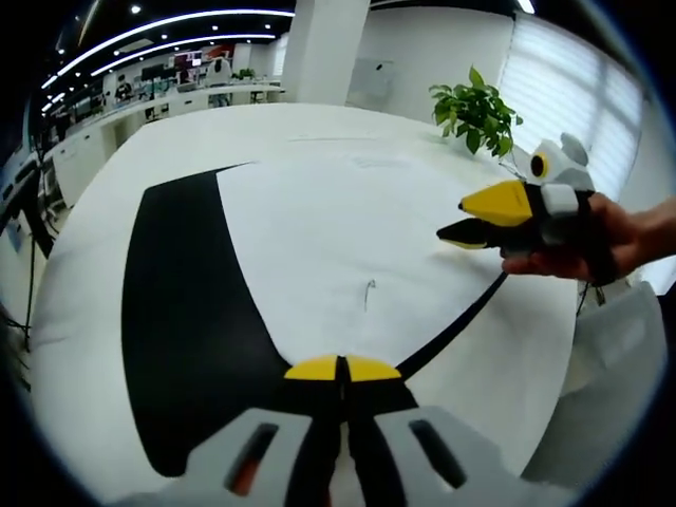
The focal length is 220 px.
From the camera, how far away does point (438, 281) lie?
178 mm

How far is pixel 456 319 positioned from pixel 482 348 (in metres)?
0.035

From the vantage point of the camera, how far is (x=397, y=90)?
2.358m

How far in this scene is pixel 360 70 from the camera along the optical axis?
2.589 meters

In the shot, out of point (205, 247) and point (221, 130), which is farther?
point (221, 130)

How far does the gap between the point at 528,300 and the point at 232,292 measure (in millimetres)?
311

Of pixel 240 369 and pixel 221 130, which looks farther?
pixel 221 130

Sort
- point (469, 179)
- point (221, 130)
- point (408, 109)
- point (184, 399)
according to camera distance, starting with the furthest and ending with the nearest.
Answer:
point (408, 109) → point (469, 179) → point (221, 130) → point (184, 399)

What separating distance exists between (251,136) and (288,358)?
1.426 ft

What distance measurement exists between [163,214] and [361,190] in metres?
0.238

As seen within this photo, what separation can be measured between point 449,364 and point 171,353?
7.40 inches

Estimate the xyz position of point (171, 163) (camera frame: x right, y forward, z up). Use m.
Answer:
(-0.285, 0.272, 0.152)

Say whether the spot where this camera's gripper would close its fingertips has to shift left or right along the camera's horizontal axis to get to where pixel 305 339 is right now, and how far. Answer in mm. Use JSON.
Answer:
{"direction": "left", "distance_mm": 25}

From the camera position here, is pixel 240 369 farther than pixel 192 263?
No

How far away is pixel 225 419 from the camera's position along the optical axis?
0.273ft

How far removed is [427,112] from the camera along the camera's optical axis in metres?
2.192

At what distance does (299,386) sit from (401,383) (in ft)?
0.141

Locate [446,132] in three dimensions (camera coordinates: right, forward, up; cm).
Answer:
(50.5, 86.2, 57.7)

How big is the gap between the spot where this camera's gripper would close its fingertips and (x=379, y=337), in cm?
3.0

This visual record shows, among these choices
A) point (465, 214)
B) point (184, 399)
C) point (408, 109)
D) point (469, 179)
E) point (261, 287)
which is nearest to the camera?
point (184, 399)

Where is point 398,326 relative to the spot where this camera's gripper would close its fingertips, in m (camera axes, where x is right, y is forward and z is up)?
(0.036, 0.027, 0.008)

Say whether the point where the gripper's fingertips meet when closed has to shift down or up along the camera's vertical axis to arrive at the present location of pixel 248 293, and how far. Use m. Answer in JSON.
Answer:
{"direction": "up", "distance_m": 0.031}

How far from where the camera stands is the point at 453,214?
0.889 ft

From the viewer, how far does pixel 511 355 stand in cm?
14.0

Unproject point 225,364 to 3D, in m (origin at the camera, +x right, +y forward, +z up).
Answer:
(-0.068, 0.107, -0.066)

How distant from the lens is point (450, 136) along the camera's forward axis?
2.429ft

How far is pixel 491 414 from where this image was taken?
0.333 feet
